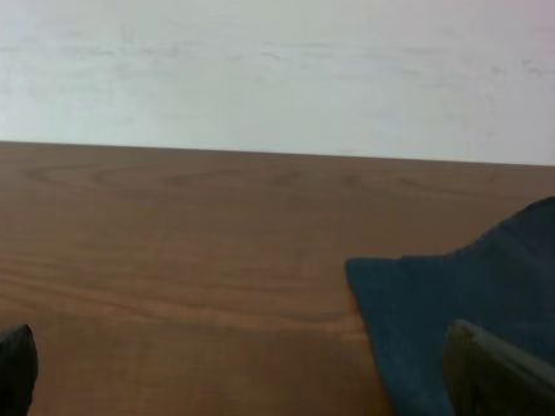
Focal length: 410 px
1. Where along the depth axis is the surface at (x=152, y=344), counting from the camera? (in m)
0.300
2. How far does the camera sit from the surface at (x=318, y=41)? (in m)
0.546
3. 0.2 metres — is the surface at (x=334, y=227) closer than that to the camera? Yes or no?
No
4. I'm wondering how far the surface at (x=318, y=41) is from the surface at (x=334, y=227). (in m)
0.256
5. Tell me: the surface at (x=309, y=367) or the surface at (x=550, y=14), which is nearer the camera?
surface at (x=309, y=367)
6. Could you tell me how far apart the surface at (x=311, y=242) and the surface at (x=550, y=14) really are? (in m)
0.414
7. Tell me the distance from the viewpoint to the surface at (x=483, y=359). (in m)
0.085
8. What distance separates the surface at (x=311, y=242) from the camera? (in m)
0.427
